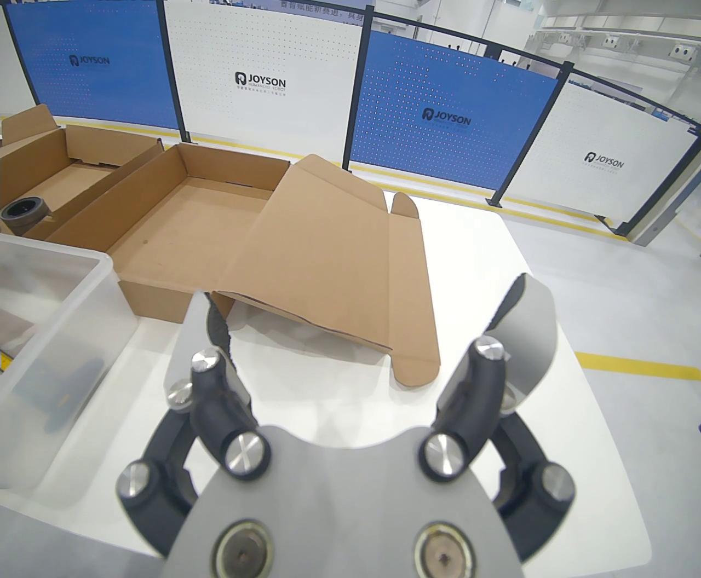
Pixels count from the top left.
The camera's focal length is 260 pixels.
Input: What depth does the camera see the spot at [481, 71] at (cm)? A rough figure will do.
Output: 181 centimeters.
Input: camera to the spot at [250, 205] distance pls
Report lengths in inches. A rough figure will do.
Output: 18 inches.
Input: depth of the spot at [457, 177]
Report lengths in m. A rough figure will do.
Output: Looks like 2.41 meters.
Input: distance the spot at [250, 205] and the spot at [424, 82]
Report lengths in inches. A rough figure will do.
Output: roughly 83 inches
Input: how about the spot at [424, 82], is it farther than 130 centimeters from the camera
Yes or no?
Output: yes
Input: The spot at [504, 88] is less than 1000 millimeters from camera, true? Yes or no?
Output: no
